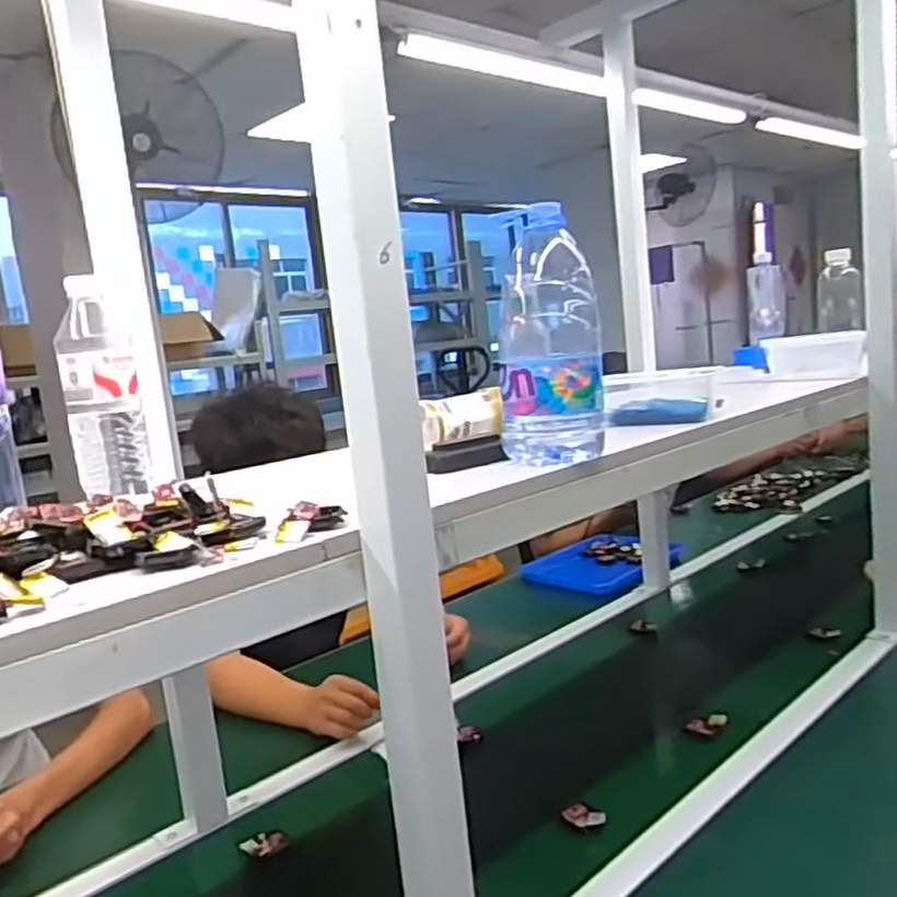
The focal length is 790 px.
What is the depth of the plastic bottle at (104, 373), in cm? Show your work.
Endpoints: (80, 274), (120, 495)
Real size ≈ 22.7 cm
Apparent size = √((120 - 80)² + (495 - 274)²) = 225 px
Depth = focal length × real size / apparent size = 790 × 22.7 / 225 = 79.7 cm
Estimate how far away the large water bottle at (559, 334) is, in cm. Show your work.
Endpoints: (547, 203), (554, 465)
Real size ≈ 26.0 cm
Apparent size = √((554 - 547)² + (465 - 203)²) = 262 px
Depth = focal length × real size / apparent size = 790 × 26.0 / 262 = 78.4 cm
